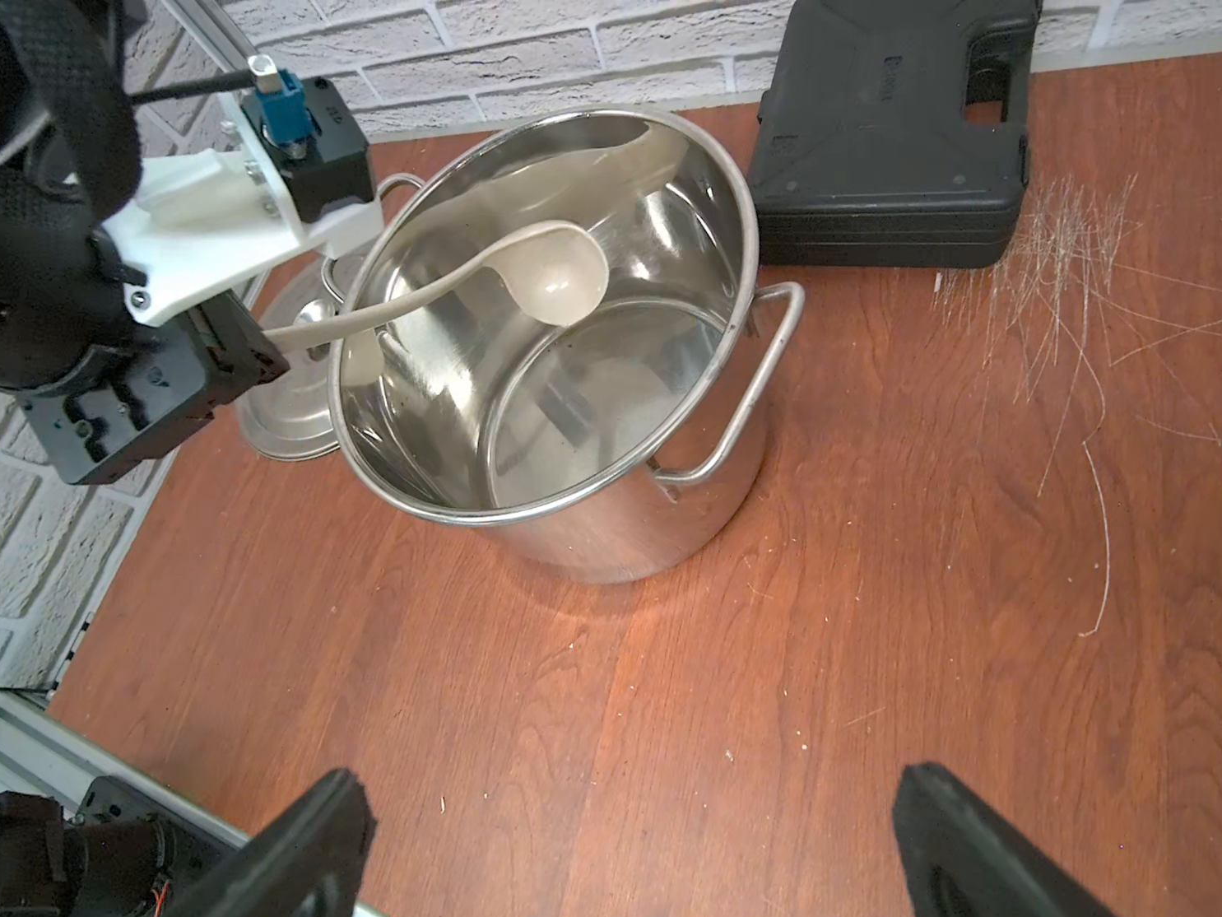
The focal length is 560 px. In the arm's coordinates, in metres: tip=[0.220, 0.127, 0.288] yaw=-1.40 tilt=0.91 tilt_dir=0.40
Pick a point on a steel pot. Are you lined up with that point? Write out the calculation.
Steel pot: pixel (745, 258)
Going straight down, the gripper lands at: (767, 763)
Gap right in the picture: about 0.019 m (measured parallel to the ground, though from here the point appears left of the landing spot)
Gap up in the picture: about 0.217 m
Picture right, in the arm's axes = (cos(yaw), sin(yaw)) = (cos(-1.40), sin(-1.40)) = (0.170, -0.985)
Picture up, in the arm's axes = (-sin(yaw), cos(yaw)) = (0.985, 0.170)
Move = gap right * picture right + gap up * picture up = 0.019 * (0.170, -0.985) + 0.217 * (0.985, 0.170) = (0.217, 0.018) m
Goal = tip + move = (0.220, 0.127) + (0.217, 0.018) = (0.437, 0.145) m
Length of the move = sqrt(0.217^2 + 0.018^2) = 0.218 m
Lined up (within 0.02 m)? 0.218 >= 0.02, so no
